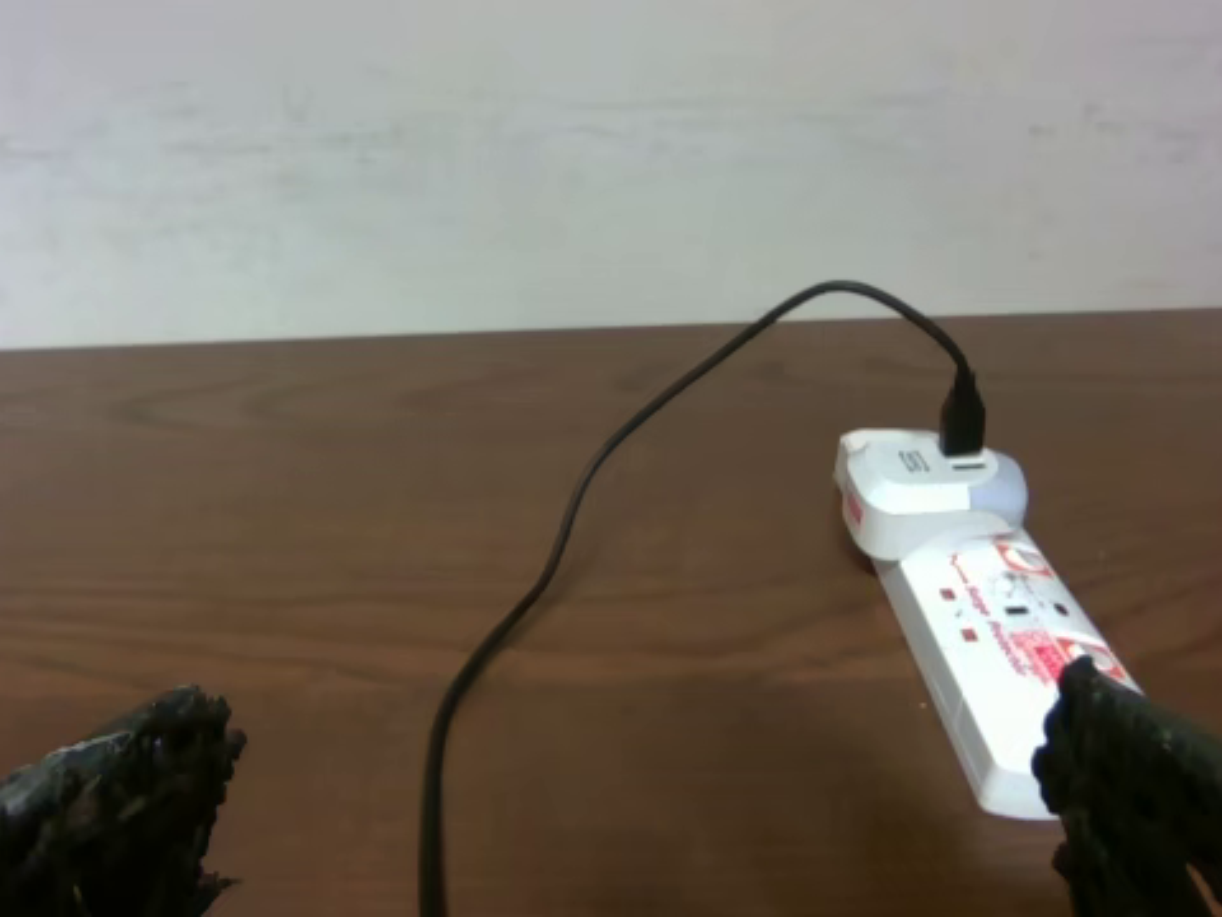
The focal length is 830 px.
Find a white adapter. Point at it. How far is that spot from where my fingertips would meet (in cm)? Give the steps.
Where the fingertips would meet: at (612, 758), depth ≈ 9.5 cm
White adapter: at (996, 627), depth ≈ 30.1 cm
Forward = object depth - fingertip depth = 30.1 - 9.5 = 20.6 cm
Right of the fingertips ≈ 14.0 cm
Down from the fingertips ≈ 2.8 cm
Distance = sqrt(forward^2 + right^2 + down^2) = sqrt(20.6^2 + 14.0^2 + 2.8^2) = 25.1 cm
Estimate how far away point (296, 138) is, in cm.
54.5
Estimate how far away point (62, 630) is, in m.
0.357
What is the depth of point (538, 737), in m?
0.297
